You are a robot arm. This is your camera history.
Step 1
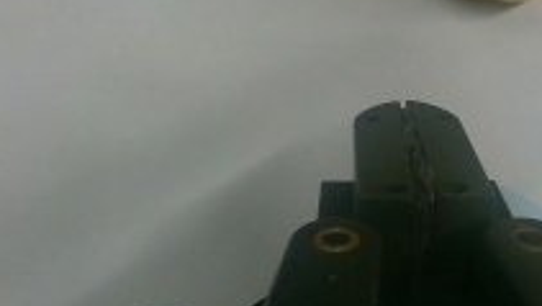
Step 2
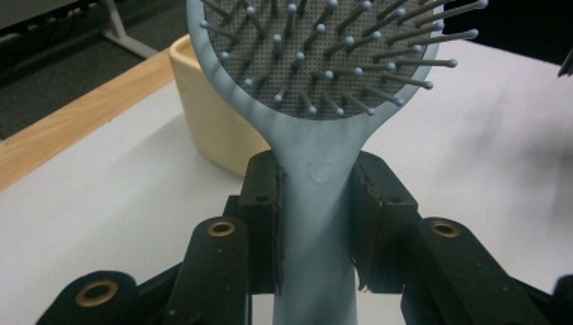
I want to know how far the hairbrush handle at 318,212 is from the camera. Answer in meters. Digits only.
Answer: 0.092
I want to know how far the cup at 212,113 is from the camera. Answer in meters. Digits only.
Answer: 0.253
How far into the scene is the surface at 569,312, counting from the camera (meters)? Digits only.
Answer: 0.055
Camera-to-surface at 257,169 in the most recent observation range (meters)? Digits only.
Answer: 0.093
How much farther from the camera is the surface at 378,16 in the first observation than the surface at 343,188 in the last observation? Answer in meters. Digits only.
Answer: 0.073
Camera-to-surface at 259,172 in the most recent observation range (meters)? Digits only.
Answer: 0.091
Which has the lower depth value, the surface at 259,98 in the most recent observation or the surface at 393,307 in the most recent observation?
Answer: surface at 259,98 in the most recent observation
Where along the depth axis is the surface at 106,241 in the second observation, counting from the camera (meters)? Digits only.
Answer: 0.260
